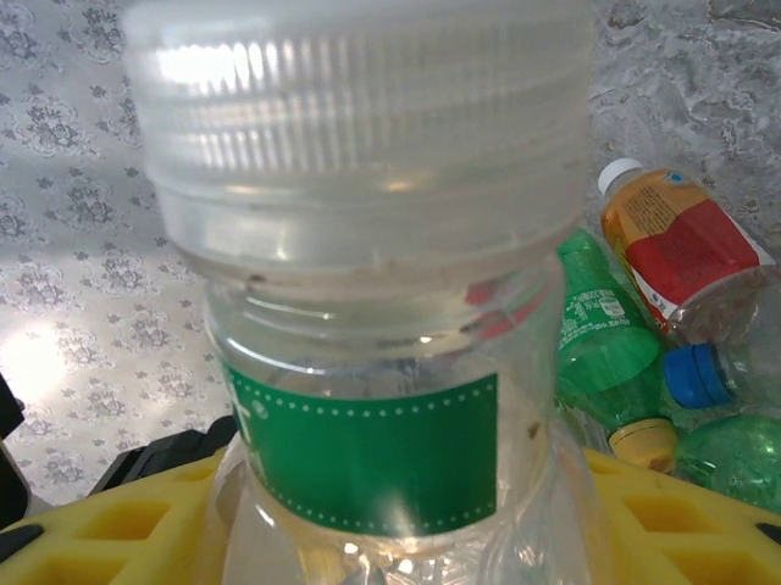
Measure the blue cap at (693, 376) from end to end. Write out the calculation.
Actual size ~ 2.9 cm
Edge pixels: (684, 346), (704, 407)
Size in pixels = sqrt((704 - 684)**2 + (407 - 346)**2) = 64 px
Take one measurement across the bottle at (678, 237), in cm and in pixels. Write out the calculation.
Actual size ~ 5.7 cm
Edge pixels: (633, 283), (714, 202)
Size in pixels = sqrt((714 - 633)**2 + (283 - 202)**2) = 115 px
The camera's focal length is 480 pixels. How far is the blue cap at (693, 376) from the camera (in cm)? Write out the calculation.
Distance = focal length * actual size / size in pixels = 480 * 2.9 / 64 = 21.8 cm
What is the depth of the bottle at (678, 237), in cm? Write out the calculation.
Distance = focal length * actual size / size in pixels = 480 * 5.7 / 115 = 23.8 cm
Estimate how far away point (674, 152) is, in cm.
33.3
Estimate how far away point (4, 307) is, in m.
0.531
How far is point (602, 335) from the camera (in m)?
0.248
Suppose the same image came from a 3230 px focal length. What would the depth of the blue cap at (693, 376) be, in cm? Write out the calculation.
Distance = focal length * actual size / size in pixels = 3230 * 2.9 / 64 = 146.4 cm
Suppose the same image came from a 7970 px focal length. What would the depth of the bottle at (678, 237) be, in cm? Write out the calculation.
Distance = focal length * actual size / size in pixels = 7970 * 5.7 / 115 = 395.0 cm
